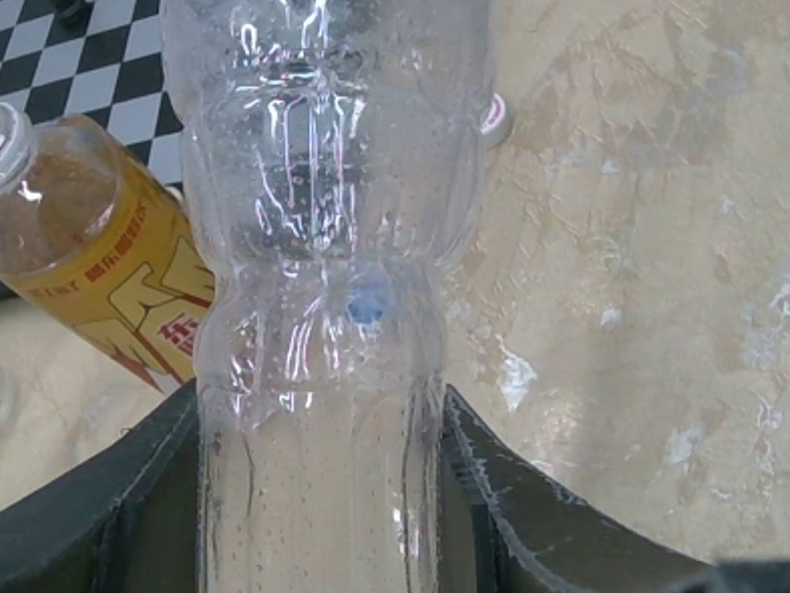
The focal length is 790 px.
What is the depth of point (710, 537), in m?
0.276
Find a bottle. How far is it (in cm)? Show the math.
Location: (77, 228)
Edges: (19, 294), (132, 159)
Span in pixels = √((132 - 19)² + (294 - 159)²) = 176 px
Real span ≈ 6.0 cm
Depth = focal length × real span / span in pixels = 790 × 6.0 / 176 = 26.9 cm
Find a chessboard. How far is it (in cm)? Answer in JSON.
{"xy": [99, 71], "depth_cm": 49.8}
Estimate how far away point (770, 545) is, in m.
0.269
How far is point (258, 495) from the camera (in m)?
0.100
